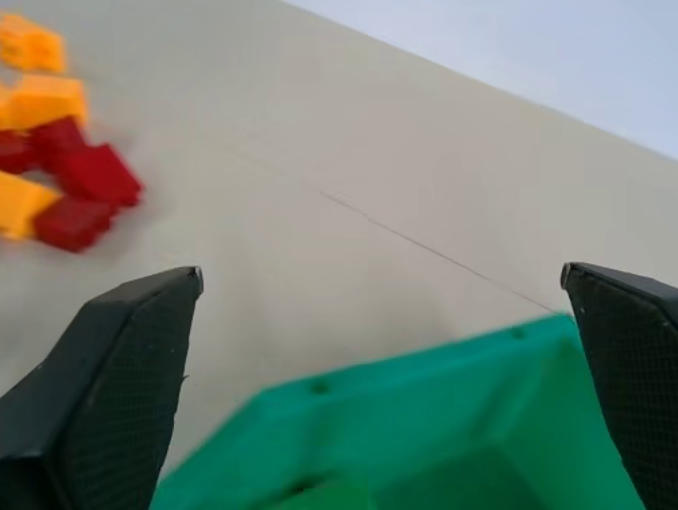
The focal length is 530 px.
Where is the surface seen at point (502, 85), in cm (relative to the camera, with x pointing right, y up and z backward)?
(16.4, 17.0, -52.6)

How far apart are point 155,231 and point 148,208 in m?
0.020

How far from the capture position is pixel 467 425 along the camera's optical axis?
21.5 cm

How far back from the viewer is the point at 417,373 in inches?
6.62

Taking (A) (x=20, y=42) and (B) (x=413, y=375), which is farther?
(A) (x=20, y=42)

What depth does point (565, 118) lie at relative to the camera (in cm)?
52.7

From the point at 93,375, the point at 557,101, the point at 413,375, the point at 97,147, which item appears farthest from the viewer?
the point at 557,101

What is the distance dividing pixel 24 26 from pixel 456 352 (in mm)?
388

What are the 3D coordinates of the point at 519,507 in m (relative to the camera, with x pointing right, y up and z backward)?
(0.076, -0.107, -0.221)

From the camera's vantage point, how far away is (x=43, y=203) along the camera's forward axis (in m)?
0.275

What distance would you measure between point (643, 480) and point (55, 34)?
1.646 feet

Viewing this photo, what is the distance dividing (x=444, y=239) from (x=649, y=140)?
0.950 feet

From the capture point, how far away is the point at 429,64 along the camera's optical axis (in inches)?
22.13

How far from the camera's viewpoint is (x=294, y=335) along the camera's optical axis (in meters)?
0.275

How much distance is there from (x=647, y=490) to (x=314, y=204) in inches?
11.60

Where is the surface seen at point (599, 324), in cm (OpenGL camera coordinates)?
(4.4, -1.2, -8.8)

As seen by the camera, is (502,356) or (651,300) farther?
(502,356)

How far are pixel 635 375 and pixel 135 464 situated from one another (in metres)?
0.072

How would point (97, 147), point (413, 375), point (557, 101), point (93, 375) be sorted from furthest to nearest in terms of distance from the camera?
1. point (557, 101)
2. point (97, 147)
3. point (413, 375)
4. point (93, 375)

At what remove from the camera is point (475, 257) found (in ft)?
1.142

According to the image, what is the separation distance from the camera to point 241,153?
1.232 ft

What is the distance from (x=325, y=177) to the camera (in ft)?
1.239
